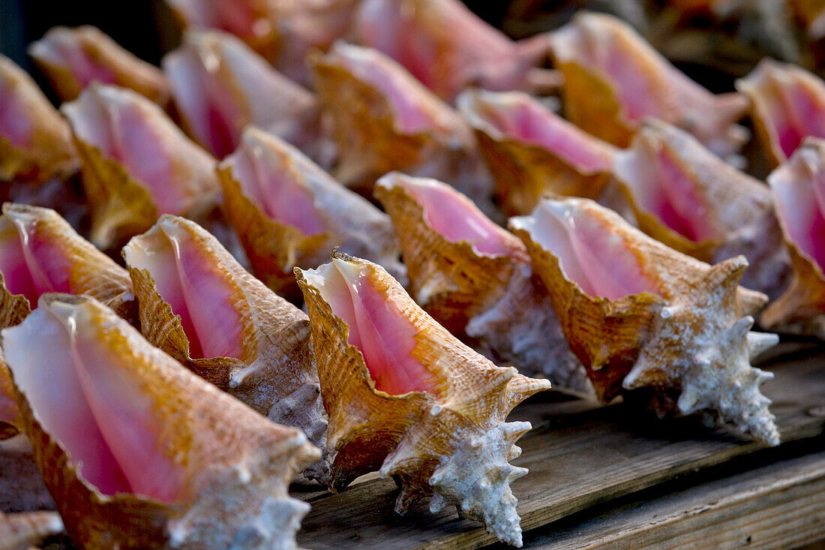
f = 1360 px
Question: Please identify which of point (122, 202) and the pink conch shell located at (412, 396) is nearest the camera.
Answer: The pink conch shell located at (412, 396)

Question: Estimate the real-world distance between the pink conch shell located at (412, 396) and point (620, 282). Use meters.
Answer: Approximately 0.233 m

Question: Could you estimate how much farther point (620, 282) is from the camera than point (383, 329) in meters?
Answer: Approximately 0.123 m

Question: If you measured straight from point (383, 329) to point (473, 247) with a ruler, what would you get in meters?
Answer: Approximately 0.147 m

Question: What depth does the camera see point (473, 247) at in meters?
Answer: Approximately 0.929 m

